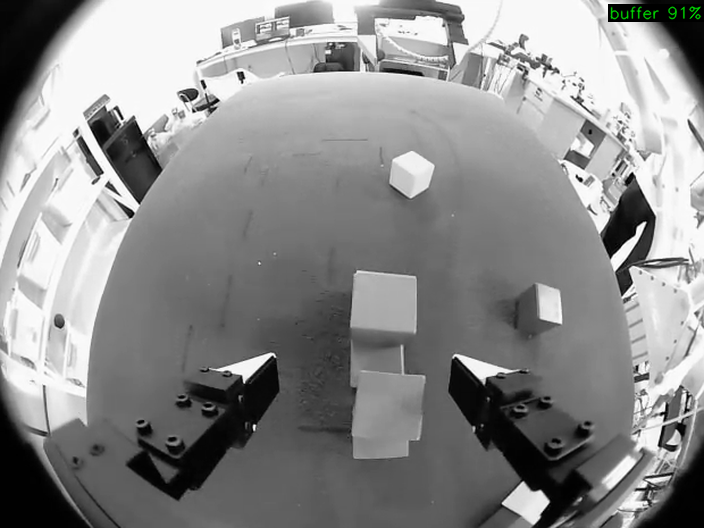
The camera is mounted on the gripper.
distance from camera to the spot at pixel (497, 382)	6 cm
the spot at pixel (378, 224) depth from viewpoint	21 cm
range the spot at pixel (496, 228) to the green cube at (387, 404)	20 cm
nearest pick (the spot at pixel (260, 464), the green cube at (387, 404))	The green cube at (387, 404)
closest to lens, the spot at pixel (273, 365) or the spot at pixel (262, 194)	The spot at pixel (273, 365)
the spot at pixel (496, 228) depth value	21 cm
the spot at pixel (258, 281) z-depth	18 cm
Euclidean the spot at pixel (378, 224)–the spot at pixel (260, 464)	22 cm
